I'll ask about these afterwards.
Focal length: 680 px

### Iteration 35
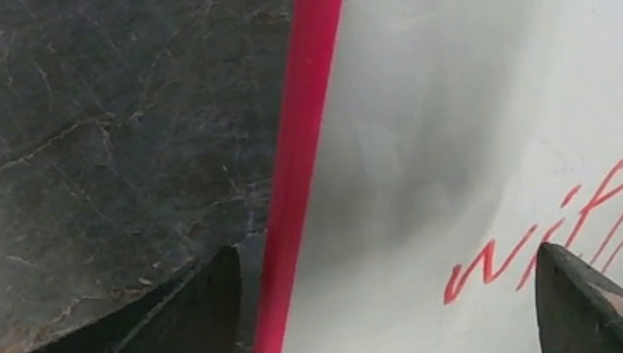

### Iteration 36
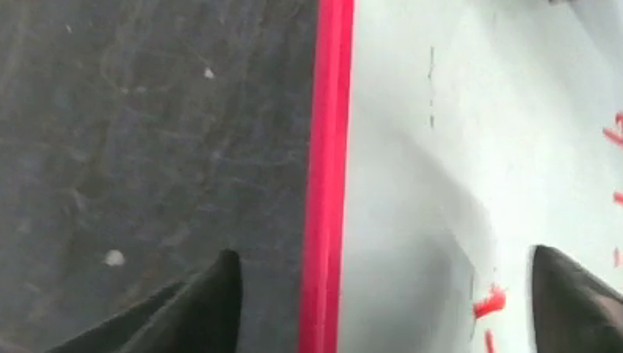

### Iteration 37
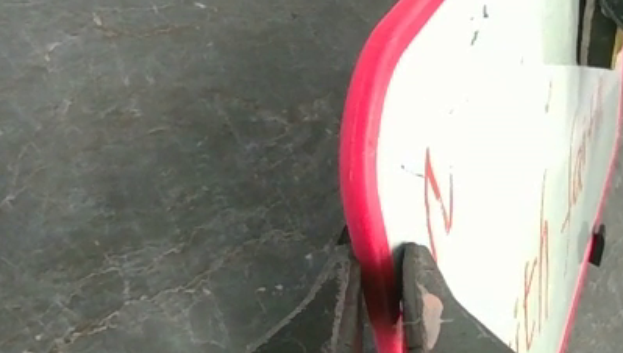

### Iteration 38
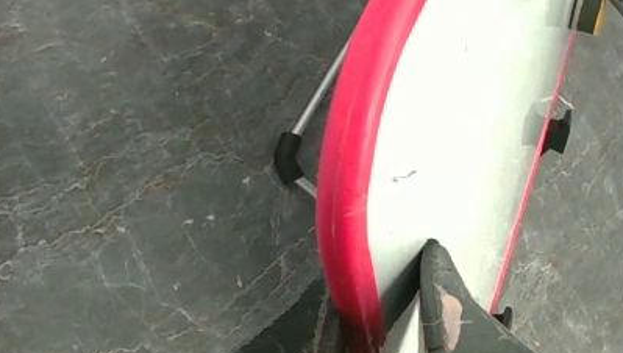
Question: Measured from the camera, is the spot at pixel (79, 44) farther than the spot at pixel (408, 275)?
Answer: yep

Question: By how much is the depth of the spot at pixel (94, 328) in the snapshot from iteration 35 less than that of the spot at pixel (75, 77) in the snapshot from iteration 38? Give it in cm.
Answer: 18.7 centimeters

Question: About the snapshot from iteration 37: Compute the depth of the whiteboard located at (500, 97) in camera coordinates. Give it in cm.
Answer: about 19.6 centimeters

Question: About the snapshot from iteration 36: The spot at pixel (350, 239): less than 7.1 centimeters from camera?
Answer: nope

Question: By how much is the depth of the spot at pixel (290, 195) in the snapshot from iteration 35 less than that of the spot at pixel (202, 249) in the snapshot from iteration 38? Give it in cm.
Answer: 18.1 centimeters

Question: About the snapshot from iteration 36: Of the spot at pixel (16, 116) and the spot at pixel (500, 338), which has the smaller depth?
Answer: the spot at pixel (500, 338)

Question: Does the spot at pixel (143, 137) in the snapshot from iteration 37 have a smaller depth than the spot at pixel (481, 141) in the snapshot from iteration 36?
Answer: nope

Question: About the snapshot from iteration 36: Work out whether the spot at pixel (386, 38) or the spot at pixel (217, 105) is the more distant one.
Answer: the spot at pixel (217, 105)

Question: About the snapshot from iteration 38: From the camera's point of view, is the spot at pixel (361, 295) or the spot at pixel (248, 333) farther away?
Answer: the spot at pixel (248, 333)

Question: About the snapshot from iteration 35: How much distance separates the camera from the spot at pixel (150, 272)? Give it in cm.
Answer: about 25.8 centimeters

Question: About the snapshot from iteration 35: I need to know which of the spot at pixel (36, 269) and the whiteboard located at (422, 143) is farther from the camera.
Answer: the spot at pixel (36, 269)

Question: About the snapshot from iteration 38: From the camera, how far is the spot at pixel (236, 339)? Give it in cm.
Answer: about 30.8 centimeters

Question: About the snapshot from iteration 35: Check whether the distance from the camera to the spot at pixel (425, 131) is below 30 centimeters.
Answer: yep

